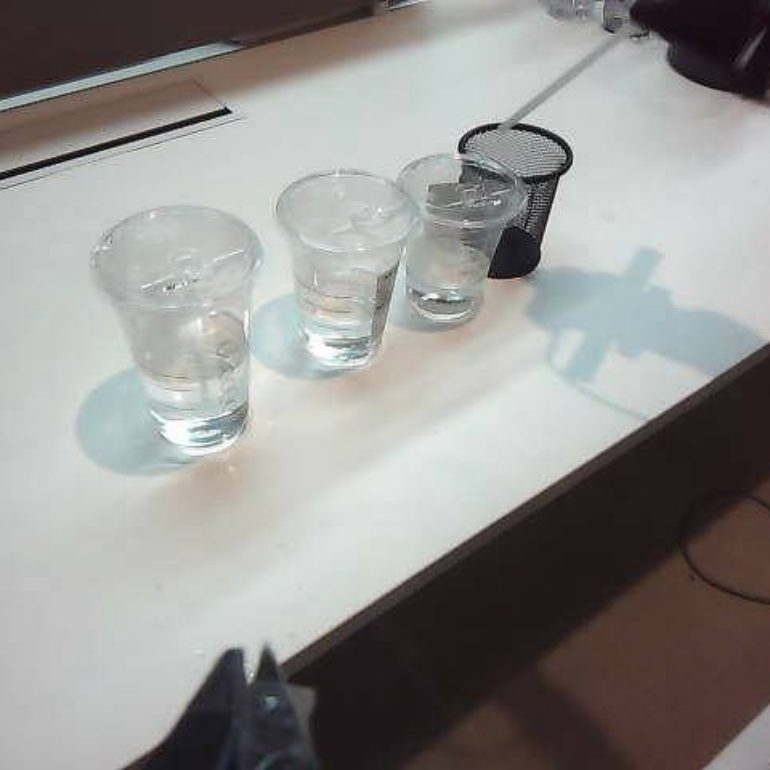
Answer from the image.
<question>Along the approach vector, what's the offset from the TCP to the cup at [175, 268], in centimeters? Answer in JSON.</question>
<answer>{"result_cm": 32.1}</answer>
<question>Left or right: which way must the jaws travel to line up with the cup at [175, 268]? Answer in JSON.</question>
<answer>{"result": "left"}</answer>
